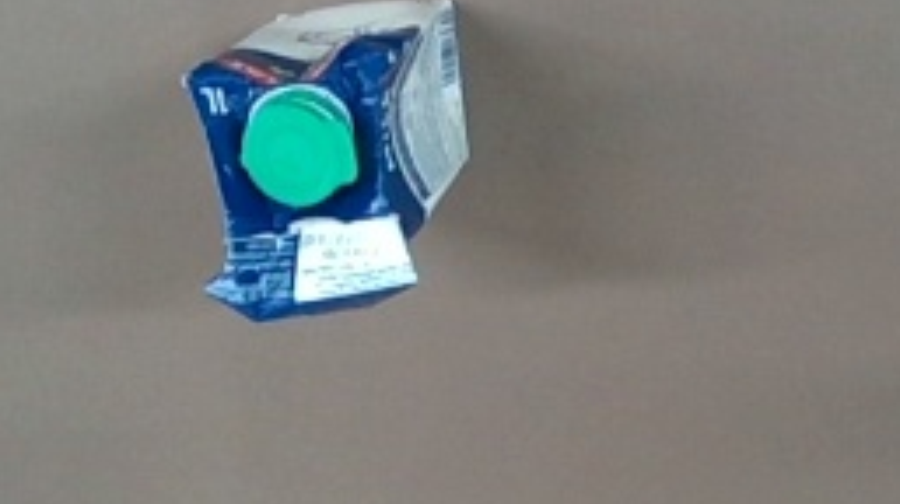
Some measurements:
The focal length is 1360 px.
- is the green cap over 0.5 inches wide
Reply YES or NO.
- YES
